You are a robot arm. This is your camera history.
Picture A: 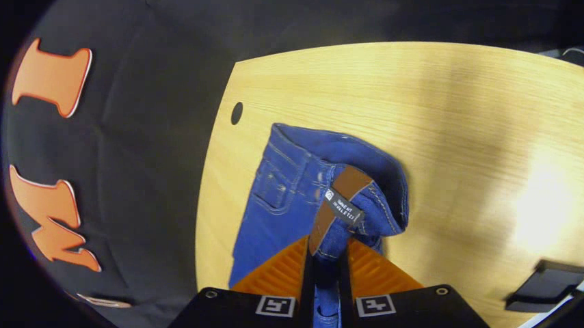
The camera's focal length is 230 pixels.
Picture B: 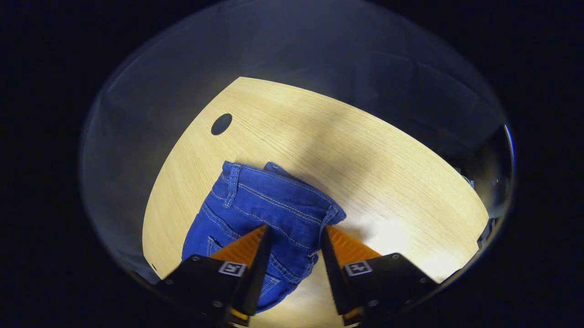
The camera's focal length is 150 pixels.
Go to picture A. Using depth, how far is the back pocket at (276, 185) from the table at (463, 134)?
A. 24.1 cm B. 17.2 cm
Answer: A. 24.1 cm
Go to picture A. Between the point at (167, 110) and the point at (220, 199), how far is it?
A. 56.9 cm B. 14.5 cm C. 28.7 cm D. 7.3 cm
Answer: C. 28.7 cm
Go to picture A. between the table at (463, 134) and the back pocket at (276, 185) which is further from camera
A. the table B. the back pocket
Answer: B. the back pocket
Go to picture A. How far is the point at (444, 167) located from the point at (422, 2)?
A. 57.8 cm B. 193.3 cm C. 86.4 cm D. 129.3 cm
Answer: A. 57.8 cm
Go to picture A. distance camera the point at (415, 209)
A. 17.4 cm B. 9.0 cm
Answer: A. 17.4 cm
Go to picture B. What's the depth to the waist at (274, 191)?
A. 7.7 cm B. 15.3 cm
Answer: B. 15.3 cm
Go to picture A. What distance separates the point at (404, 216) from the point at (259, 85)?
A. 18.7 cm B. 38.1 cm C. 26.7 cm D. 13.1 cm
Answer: B. 38.1 cm
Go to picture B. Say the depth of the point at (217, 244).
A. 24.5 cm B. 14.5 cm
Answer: B. 14.5 cm
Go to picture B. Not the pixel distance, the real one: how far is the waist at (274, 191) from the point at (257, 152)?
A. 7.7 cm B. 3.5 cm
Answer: A. 7.7 cm
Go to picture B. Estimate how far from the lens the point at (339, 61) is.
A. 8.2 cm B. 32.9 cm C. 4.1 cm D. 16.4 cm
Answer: B. 32.9 cm
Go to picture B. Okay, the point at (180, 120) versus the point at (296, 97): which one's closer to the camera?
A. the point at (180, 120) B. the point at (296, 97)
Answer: B. the point at (296, 97)
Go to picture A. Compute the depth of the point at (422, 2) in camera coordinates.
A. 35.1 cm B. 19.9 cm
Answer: A. 35.1 cm
